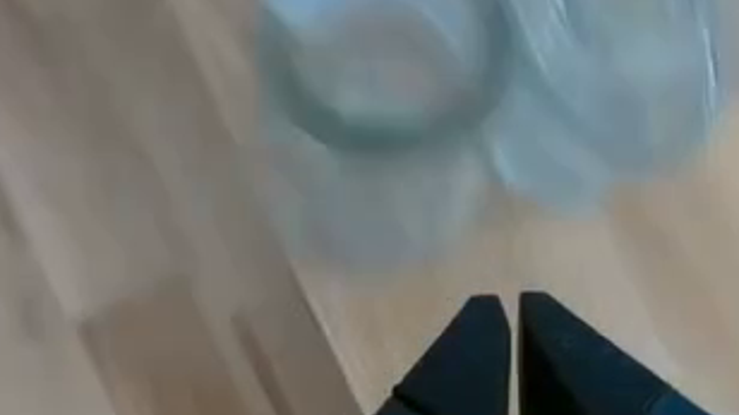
[request] What's the depth of the spot at (x=73, y=8) in this frame in millimetres? Leave out the unit.
[reply] 274
[request] What's the depth of the spot at (x=591, y=375) in this frame in millimetres? Leave out the unit.
[reply] 77
[request] What's the depth of the spot at (x=493, y=291) in this frame in millimetres? Leave out the unit.
[reply] 221
[request] What's the depth of the spot at (x=353, y=411) in this frame in millimetres? Leave out the unit.
[reply] 258
[request] What's the depth of the spot at (x=454, y=385) in this frame in millimetres? Leave out the unit.
[reply] 76
[request] What's the depth of the spot at (x=692, y=73) in this frame in millimetres? Leave out the unit.
[reply] 155
[request] How far from the camera would you say the spot at (x=637, y=286) is in millimetres? Leave out the unit.
[reply] 222
[request] How far is the spot at (x=353, y=411) from the spot at (x=73, y=8) in millimetres? Leave out the unit.
[reply] 166
